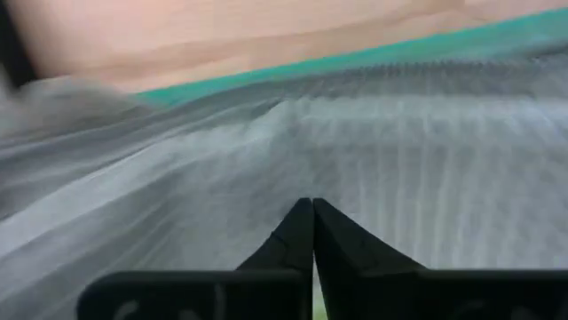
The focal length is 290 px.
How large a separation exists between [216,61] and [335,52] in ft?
0.191

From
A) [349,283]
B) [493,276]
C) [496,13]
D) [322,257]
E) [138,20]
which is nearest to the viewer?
[493,276]

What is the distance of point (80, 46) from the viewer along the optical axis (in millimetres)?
148

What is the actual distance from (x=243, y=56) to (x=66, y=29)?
0.310 ft

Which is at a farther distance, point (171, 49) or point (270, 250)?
point (171, 49)

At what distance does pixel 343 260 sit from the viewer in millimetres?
67

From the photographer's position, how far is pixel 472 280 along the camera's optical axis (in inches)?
1.37

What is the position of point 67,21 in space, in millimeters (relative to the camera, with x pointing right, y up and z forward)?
(-111, 72, 144)

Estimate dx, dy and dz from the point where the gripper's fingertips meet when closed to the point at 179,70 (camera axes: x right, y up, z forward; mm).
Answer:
(-64, 66, 36)

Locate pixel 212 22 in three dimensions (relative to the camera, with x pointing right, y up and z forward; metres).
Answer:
(-0.035, 0.066, 0.135)

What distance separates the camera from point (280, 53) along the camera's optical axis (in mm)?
135

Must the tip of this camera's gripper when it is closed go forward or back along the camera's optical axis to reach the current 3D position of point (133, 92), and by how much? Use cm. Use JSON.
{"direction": "forward", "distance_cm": 4.3}

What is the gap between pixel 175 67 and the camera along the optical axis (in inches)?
5.71

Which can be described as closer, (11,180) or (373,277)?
(373,277)

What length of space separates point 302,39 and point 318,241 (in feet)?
0.300

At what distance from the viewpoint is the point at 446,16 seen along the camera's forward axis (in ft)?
0.394

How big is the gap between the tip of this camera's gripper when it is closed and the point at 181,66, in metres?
0.099

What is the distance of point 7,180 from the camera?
0.144 meters

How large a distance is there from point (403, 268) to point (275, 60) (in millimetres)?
109

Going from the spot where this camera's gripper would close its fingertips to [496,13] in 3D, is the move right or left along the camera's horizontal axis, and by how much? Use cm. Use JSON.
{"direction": "right", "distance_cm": 7.6}

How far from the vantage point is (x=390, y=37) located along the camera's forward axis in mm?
126

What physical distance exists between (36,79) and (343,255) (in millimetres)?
184

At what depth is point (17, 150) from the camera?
0.498 feet

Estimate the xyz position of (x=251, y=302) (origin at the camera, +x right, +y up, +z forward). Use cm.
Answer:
(-0.4, -1.8, 3.6)

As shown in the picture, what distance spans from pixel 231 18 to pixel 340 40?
0.170 ft

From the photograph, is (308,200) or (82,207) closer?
(308,200)

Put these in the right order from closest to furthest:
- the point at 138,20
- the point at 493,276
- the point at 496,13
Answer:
the point at 493,276, the point at 496,13, the point at 138,20
